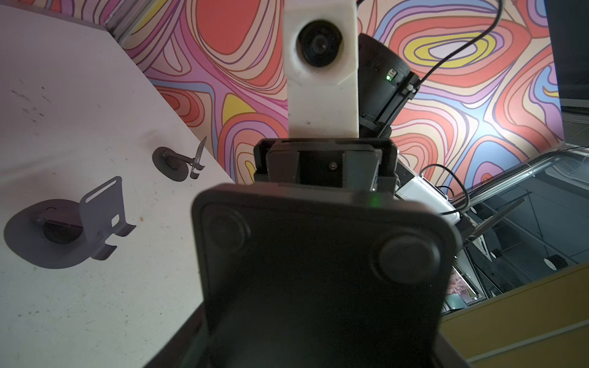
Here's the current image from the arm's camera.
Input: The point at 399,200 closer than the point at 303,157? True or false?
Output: True.
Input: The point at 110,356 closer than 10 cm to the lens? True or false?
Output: False.
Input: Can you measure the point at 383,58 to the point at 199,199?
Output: About 19.0 cm.
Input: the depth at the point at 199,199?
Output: About 6.1 cm.
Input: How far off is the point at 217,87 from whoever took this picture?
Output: About 62.1 cm.
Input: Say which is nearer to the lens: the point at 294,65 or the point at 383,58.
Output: The point at 294,65.
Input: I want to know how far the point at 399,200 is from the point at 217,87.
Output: About 67.8 cm.
